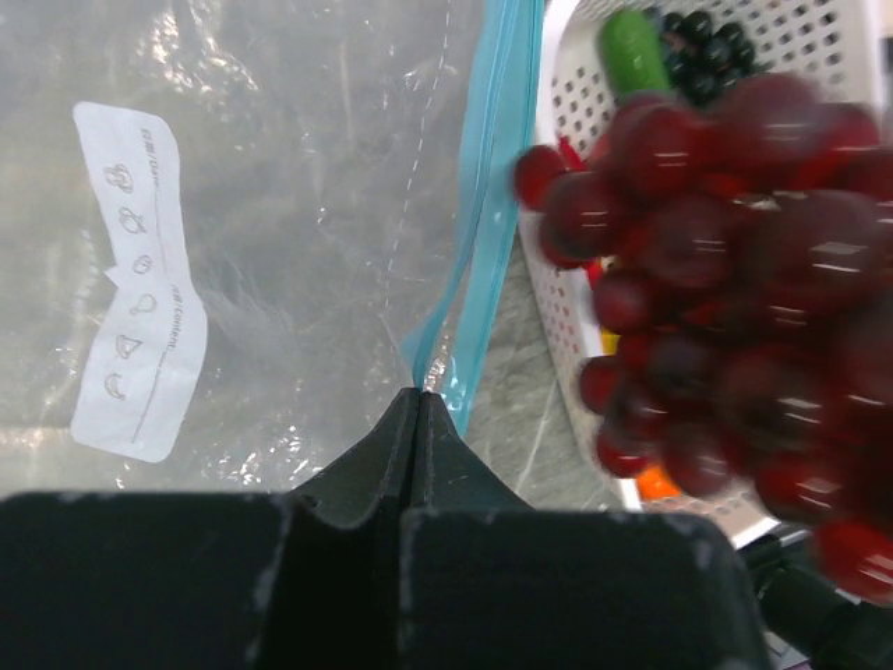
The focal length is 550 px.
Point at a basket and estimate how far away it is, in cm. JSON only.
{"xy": [826, 41], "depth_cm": 33.1}
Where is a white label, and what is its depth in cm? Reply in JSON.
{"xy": [147, 355], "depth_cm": 27.8}
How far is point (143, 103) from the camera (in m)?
0.257
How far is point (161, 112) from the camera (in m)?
0.260
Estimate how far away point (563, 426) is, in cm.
38.9
